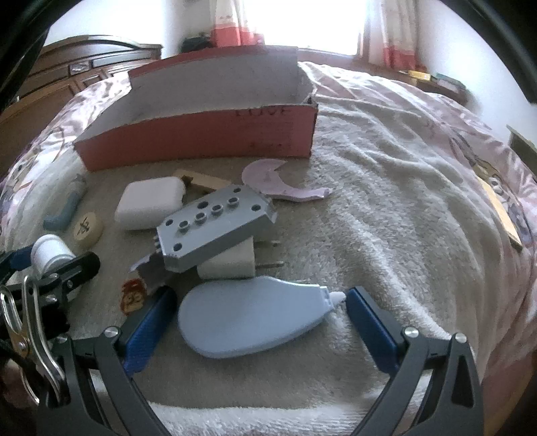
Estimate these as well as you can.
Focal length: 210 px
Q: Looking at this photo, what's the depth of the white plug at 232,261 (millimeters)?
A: Around 96 mm
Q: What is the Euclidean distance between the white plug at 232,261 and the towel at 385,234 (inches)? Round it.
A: Around 4 in
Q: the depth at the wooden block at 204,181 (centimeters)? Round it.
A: Around 15 cm
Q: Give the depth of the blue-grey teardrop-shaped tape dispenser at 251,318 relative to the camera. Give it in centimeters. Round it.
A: Around 9 cm
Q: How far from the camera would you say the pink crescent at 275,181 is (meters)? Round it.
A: Around 0.15 m
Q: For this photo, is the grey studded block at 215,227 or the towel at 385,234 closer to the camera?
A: The grey studded block
